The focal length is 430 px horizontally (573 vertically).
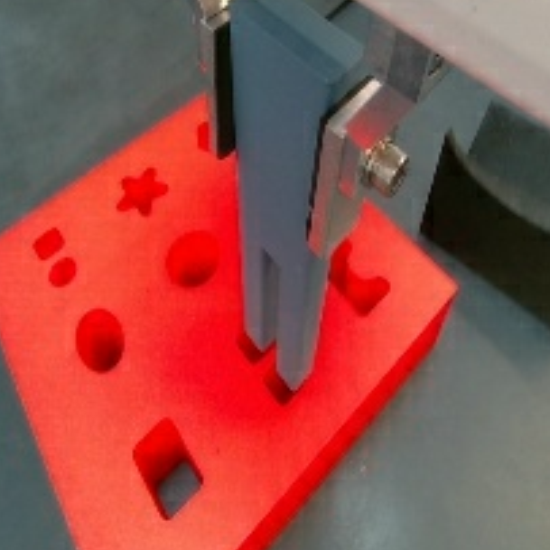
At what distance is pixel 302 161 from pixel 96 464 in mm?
166

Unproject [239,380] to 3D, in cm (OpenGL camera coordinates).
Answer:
(-2.0, -4.4, -23.7)

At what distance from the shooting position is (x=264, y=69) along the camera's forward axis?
123 mm

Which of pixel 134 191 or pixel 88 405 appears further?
pixel 134 191

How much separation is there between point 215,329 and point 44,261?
128mm

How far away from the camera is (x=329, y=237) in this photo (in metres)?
0.13

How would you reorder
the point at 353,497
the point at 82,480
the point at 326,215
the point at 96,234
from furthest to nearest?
the point at 96,234 > the point at 353,497 > the point at 82,480 > the point at 326,215

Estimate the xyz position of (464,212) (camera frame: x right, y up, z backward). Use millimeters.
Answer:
(135, 34, -310)

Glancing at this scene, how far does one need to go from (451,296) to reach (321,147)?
0.566 ft

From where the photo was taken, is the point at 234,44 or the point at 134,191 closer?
the point at 234,44

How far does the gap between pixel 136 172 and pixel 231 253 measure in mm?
99

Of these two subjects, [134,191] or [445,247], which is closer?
[134,191]

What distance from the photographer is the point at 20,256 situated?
281 mm

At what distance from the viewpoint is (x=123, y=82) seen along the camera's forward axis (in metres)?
0.37

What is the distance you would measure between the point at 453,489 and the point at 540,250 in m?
0.13

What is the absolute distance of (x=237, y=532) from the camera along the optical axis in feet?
0.66

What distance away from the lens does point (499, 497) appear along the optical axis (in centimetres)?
25.5

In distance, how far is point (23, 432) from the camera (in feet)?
0.91

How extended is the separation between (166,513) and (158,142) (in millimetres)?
205

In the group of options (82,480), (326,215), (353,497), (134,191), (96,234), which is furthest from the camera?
(134,191)

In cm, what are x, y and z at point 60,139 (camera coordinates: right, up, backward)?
(-17.8, 8.5, -34.1)

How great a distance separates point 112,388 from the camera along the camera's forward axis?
0.23 metres

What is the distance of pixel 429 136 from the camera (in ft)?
1.32
